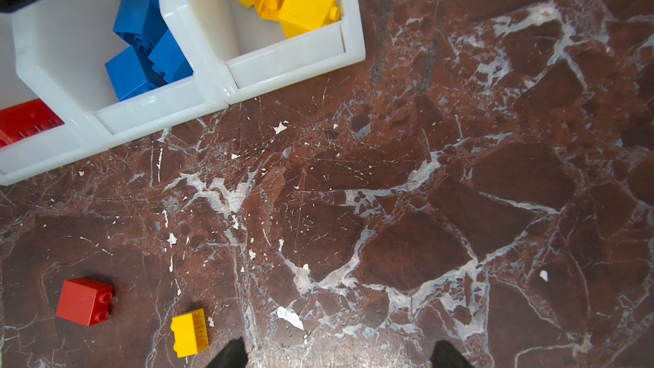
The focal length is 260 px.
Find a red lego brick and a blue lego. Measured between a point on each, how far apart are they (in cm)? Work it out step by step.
Red lego brick: pixel (84, 300), depth ≈ 23.5 cm
Blue lego: pixel (133, 77), depth ≈ 22.6 cm
Offset across the image ≈ 19.4 cm
Depth offset = 23.5 - 22.6 = 0.9 cm
Straight-line distance = √(offset across the image² + depth offset²) = √(19.4² + 0.9²) = 19.4 cm
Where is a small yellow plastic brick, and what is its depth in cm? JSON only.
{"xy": [189, 324], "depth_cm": 21.8}
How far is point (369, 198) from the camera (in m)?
0.220
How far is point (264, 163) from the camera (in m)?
0.238
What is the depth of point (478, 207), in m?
0.206
